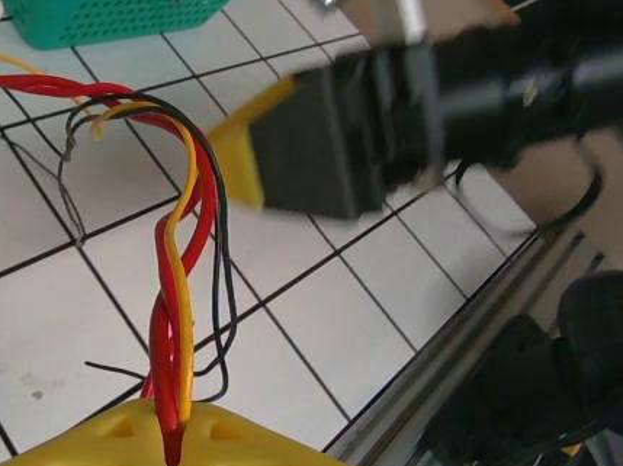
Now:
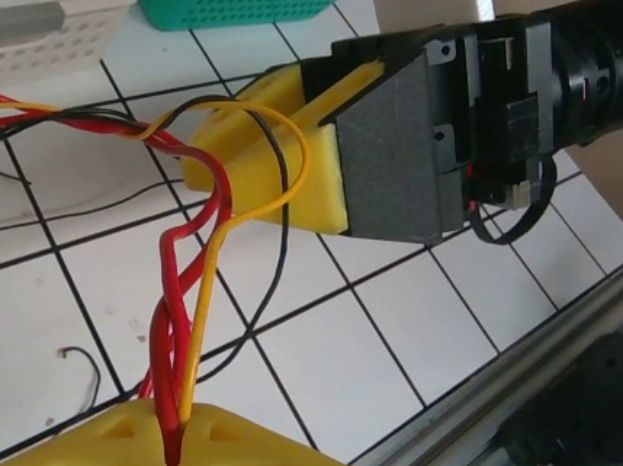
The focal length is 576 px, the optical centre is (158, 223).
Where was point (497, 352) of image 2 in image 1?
[414, 351]
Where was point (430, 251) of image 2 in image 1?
[340, 256]
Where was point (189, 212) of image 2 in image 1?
[81, 245]
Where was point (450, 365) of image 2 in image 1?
[370, 372]
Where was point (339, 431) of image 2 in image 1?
hidden
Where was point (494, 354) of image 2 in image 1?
[412, 354]
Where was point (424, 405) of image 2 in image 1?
[348, 418]
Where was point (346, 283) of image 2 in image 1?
[258, 301]
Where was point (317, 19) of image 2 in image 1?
[205, 27]
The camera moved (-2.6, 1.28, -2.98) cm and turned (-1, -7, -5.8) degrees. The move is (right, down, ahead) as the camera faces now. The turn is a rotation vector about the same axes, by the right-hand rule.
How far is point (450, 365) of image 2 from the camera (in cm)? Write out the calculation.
Same point in image 1: (370, 372)
Lens distortion: small
Corrected for the turn = (370, 372) rotated by (1, 7, 5.8) degrees = (436, 394)
Shift in y = 394 - 365 = 29 px
Pixels from centre = 394 - 223 = 171 px
Depth = (focal length * move down - pixels from centre * move ahead) / shift = (576 * 1.28 - 171 * (-2.98)) / 29 = (737.28 - (-509.58)) / 29 = 1246.86 / 29 = 43.0 cm
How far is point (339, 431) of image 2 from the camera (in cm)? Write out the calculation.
Same point in image 1: hidden, so can't triangulate
Depth ~ 37.1 cm
